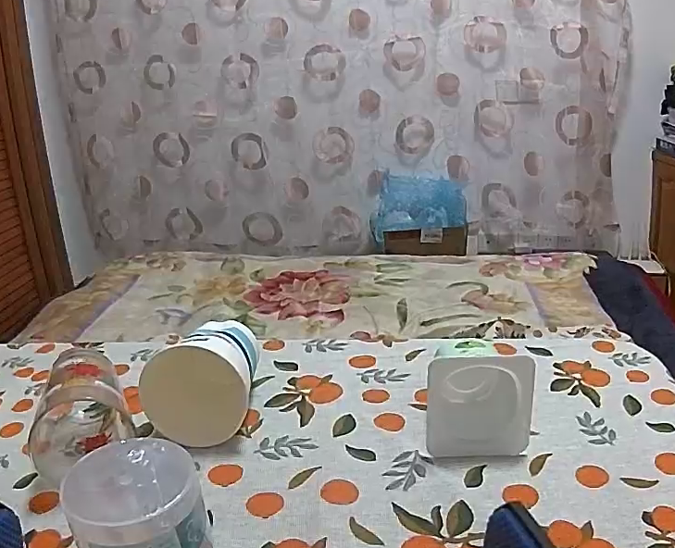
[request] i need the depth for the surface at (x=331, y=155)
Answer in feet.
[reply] Around 7.2 ft
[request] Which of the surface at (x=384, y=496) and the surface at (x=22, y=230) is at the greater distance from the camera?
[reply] The surface at (x=22, y=230)
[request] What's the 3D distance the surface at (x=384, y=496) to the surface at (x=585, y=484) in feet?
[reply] Around 0.4 ft
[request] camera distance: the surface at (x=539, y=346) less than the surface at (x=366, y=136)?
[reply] Yes
